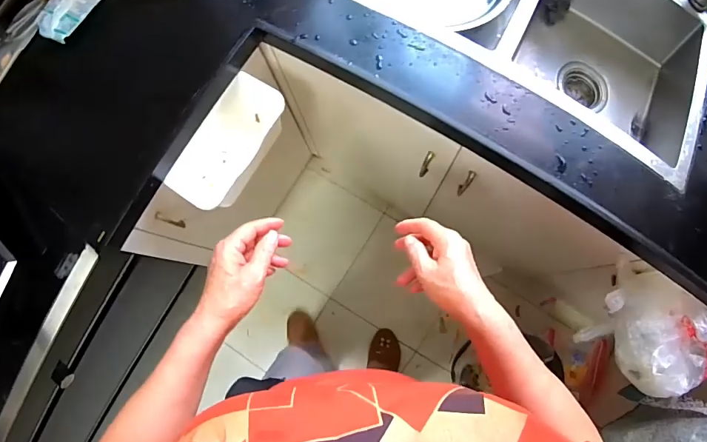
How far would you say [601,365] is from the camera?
122.9 cm

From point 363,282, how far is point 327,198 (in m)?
0.26

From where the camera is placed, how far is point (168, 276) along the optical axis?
815 millimetres

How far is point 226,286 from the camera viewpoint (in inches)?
17.19

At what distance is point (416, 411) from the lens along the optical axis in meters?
0.31

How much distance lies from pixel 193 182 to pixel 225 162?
6.7cm

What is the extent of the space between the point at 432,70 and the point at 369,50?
3.61 inches

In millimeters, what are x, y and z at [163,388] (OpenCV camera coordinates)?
(-177, 164, 390)

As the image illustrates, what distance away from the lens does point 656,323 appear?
0.55 metres

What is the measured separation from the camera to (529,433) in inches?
10.68

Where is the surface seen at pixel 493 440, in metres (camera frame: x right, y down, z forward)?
(0.098, 0.151, 0.277)

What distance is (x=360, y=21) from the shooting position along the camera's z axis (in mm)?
611

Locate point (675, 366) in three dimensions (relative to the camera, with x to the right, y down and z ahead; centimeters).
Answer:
(47.6, 22.1, 52.4)

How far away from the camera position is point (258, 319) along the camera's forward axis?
1.36 metres

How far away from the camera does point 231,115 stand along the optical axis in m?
0.74
